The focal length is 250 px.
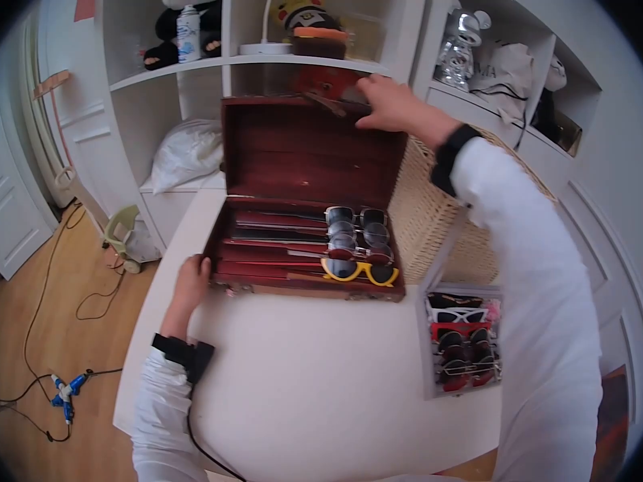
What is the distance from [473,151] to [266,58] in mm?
433

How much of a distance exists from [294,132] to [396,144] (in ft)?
0.86

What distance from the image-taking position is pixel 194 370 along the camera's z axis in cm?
30.1

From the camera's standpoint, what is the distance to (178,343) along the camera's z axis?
285 millimetres

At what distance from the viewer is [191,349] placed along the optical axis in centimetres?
30.0

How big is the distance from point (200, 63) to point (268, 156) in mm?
287

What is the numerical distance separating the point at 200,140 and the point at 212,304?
50.1cm

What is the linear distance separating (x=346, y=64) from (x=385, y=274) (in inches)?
17.09

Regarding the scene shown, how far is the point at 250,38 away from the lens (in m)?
0.40

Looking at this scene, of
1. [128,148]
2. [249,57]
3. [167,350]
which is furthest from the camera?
[128,148]

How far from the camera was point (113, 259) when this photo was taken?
1189mm

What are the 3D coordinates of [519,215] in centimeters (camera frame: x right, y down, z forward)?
(16.8, -2.4, 15.9)

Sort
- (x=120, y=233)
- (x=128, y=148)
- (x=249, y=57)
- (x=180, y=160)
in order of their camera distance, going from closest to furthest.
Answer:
(x=249, y=57) → (x=180, y=160) → (x=128, y=148) → (x=120, y=233)

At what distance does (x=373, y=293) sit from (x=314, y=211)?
0.22 meters

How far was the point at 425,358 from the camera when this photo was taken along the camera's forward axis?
372mm

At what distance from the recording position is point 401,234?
18.70 inches

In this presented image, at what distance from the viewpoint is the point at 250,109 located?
0.52 meters

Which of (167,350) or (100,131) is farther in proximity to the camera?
(100,131)

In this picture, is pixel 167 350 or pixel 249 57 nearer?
pixel 167 350

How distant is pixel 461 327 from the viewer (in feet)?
1.27

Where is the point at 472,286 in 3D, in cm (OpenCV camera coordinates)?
(31.4, 9.1, 43.5)

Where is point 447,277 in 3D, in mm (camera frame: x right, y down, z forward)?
(280, 78, 492)
